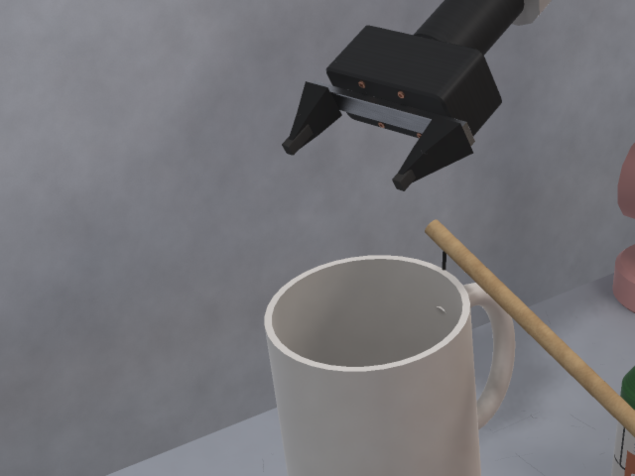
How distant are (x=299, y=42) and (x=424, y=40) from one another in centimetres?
36.0

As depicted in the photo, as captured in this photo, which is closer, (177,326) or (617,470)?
(617,470)

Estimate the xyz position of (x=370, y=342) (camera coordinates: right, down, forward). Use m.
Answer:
(0.024, 0.047, 0.647)

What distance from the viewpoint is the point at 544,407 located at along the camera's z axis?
115.8cm

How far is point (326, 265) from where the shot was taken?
62.4 cm

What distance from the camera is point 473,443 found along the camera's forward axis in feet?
1.990

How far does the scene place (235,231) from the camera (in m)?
1.295

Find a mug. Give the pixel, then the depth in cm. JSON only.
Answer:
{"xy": [389, 400], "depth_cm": 56.3}

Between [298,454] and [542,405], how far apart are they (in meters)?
0.595

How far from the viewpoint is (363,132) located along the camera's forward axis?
1349 mm

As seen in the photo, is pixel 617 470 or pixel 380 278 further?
pixel 617 470

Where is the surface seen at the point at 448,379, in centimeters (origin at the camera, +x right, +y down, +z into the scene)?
(5.2, 5.6, 57.3)

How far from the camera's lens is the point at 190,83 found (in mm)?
1208

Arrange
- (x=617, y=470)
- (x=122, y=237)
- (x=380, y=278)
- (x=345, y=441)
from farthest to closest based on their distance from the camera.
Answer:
(x=122, y=237) → (x=617, y=470) → (x=380, y=278) → (x=345, y=441)

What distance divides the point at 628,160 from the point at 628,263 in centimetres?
10.0

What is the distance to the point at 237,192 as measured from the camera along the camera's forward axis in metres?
1.281

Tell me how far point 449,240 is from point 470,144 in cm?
28.7

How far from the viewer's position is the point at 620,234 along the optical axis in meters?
1.654
